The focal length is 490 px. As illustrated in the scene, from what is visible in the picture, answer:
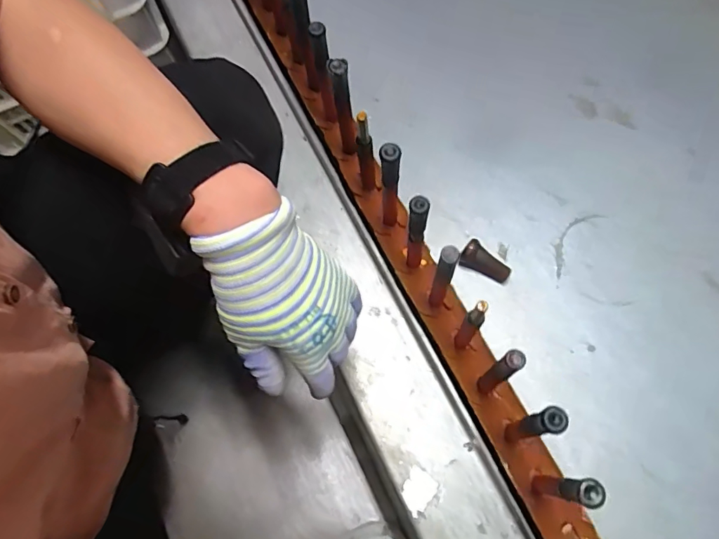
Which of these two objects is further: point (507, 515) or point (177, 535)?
point (177, 535)

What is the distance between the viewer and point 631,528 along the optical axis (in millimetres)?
466

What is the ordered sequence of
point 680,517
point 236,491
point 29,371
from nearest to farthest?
point 29,371
point 680,517
point 236,491

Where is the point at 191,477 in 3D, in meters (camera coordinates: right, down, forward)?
(-0.222, 0.276, 0.662)

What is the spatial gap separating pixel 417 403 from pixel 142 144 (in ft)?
1.148

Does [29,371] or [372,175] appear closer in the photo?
[29,371]

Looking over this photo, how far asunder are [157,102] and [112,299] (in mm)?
509

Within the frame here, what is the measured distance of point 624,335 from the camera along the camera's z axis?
511 millimetres

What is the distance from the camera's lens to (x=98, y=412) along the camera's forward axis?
448mm

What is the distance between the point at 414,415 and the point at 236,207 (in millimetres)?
300

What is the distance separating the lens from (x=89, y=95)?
30.9cm

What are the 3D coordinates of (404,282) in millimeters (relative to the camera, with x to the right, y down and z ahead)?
(50, 14, 531)

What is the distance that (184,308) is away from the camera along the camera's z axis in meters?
0.755

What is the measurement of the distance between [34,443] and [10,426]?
0.032 meters

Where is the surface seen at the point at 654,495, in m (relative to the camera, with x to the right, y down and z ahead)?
(0.294, 0.225, 0.470)

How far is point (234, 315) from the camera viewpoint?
0.332 meters

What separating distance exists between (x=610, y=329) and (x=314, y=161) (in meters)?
0.398

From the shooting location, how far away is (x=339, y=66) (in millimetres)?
462

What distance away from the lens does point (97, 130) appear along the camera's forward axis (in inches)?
12.24

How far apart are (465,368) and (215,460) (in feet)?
1.222

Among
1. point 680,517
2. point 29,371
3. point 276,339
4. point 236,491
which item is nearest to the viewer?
point 29,371

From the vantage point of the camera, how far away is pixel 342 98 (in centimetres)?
50.2

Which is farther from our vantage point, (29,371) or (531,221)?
(531,221)
